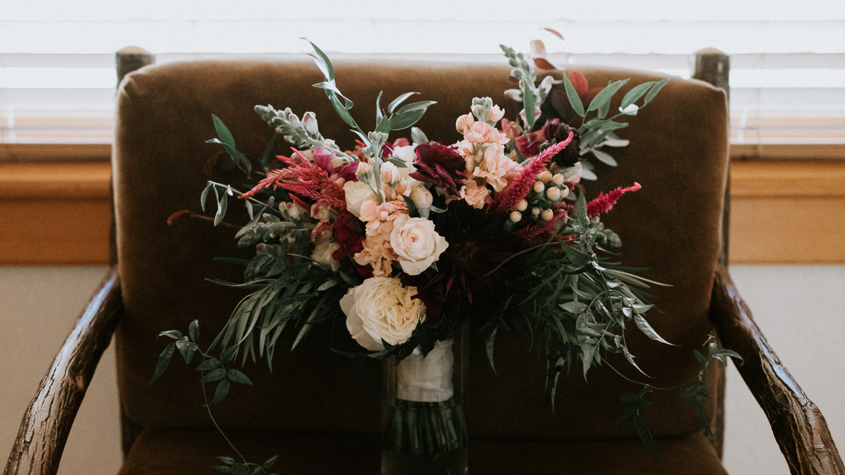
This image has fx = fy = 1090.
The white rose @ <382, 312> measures 2.6 inches across.
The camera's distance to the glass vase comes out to 40.2 inches.
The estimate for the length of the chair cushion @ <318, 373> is 24.1 inches.
